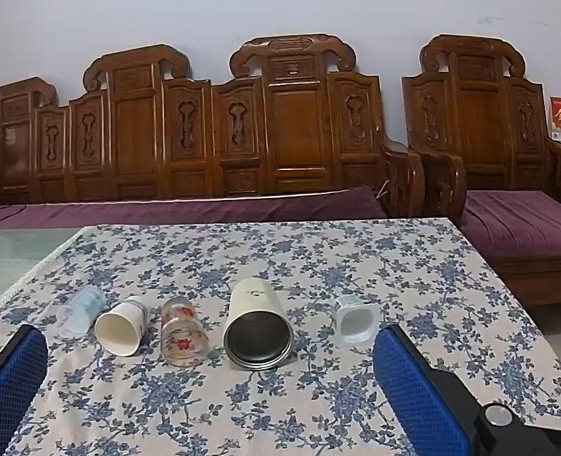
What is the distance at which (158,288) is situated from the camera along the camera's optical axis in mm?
713

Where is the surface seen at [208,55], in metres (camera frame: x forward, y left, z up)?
(1.604, 0.292, 0.746)

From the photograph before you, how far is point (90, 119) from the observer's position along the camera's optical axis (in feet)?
5.467

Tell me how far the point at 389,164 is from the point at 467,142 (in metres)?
0.461

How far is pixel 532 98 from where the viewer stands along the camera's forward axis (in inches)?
57.94

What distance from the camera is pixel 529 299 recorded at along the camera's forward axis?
107.5 cm

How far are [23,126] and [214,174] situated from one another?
3.510ft

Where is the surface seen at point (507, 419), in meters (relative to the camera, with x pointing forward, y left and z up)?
(0.071, -0.052, -0.041)

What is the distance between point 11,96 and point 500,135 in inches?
93.39

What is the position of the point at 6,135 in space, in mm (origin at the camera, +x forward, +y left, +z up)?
(1711, 1422, 491)

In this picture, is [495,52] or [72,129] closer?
[495,52]

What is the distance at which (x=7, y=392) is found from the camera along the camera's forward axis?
0.078 meters

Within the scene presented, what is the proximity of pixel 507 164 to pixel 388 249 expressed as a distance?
1066 mm

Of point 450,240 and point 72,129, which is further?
point 72,129

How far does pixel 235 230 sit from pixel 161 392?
0.548 meters

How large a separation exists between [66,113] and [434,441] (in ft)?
6.556

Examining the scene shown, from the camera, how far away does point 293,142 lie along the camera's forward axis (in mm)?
1610

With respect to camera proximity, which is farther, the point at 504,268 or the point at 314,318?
the point at 504,268

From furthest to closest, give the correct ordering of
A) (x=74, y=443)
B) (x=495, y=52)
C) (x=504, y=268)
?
(x=495, y=52), (x=504, y=268), (x=74, y=443)

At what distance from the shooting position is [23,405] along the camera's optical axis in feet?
0.279

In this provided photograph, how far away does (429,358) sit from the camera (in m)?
0.508

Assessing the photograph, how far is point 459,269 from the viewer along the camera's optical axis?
0.736 m

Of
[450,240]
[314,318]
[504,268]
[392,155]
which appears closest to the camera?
[314,318]
